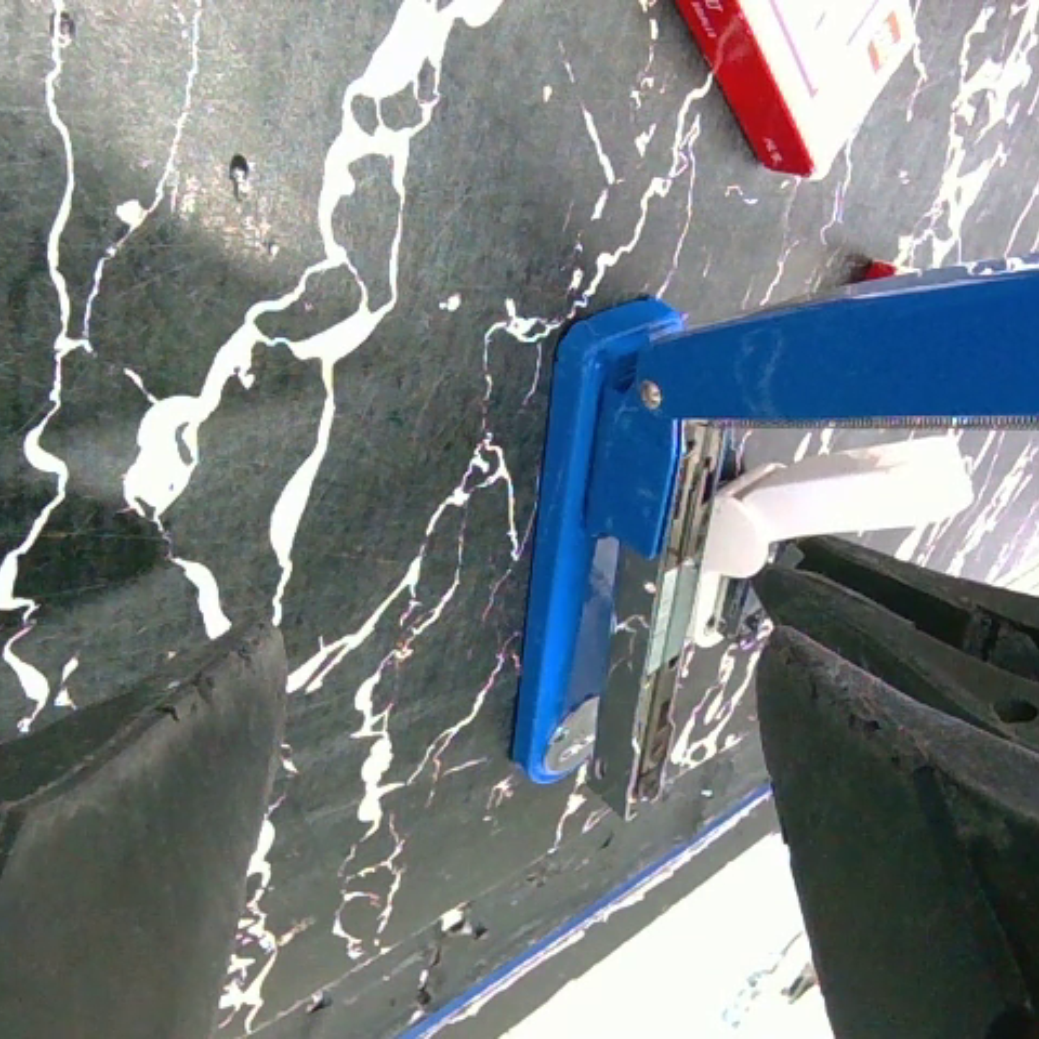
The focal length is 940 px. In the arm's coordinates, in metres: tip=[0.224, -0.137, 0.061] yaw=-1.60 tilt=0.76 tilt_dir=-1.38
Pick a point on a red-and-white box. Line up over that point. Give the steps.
Red-and-white box: pixel (808, 55)
Where the gripper would land: (343, 494)
Error right in the image: about 0.104 m
Error up in the image: about 0.062 m
Image right, in the arm's axes = (cos(yaw), sin(yaw)) = (cos(-1.60), sin(-1.60)) = (-0.029, -1.000)
Image up, in the arm's axes = (-sin(yaw), cos(yaw)) = (1.000, -0.029)
Move = error right * image right + error up * image up = 0.104 * (-0.029, -1.000) + 0.062 * (1.000, -0.029) = (0.059, -0.106) m
Goal = tip + move = (0.224, -0.137) + (0.059, -0.106) = (0.283, -0.243) m
Length of the move = sqrt(0.059^2 + (-0.106)^2) = 0.121 m
Already lined up (within 0.02 m)? 0.121 >= 0.02, so no
